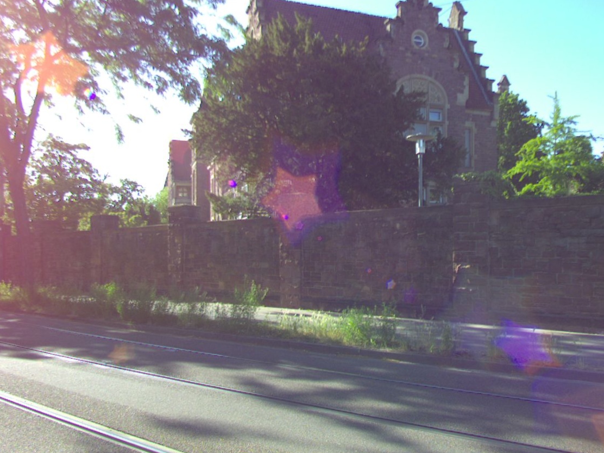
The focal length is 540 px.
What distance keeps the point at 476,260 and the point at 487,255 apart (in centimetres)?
22

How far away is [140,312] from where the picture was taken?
11.8 meters

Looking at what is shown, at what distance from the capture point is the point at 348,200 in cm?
1907

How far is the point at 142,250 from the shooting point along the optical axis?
1793cm

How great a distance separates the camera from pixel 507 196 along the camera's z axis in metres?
10.6

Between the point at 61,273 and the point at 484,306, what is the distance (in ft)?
57.2

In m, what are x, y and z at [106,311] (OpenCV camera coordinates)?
(-4.58, 1.96, 13.06)

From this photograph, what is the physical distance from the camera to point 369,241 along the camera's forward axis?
1193 cm

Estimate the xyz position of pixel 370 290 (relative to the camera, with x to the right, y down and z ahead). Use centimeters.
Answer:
(152, 137, 1188)

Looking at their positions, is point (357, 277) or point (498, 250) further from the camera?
point (357, 277)

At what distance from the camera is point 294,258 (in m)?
13.3

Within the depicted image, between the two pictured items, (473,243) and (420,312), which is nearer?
(473,243)

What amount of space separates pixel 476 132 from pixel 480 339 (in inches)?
1226

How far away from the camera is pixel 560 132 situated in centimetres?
4362

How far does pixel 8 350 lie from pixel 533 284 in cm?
920

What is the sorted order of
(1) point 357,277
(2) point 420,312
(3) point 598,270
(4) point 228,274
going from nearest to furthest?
(3) point 598,270, (2) point 420,312, (1) point 357,277, (4) point 228,274

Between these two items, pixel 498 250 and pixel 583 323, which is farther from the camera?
pixel 498 250

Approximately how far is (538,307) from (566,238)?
4.27ft

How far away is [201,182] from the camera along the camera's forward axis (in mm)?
68738

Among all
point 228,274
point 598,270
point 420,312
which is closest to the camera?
point 598,270

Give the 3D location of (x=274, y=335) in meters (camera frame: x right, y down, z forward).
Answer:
(-0.46, 1.82, 9.34)

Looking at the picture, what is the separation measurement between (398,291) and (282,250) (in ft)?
11.4

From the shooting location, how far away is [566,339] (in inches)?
322
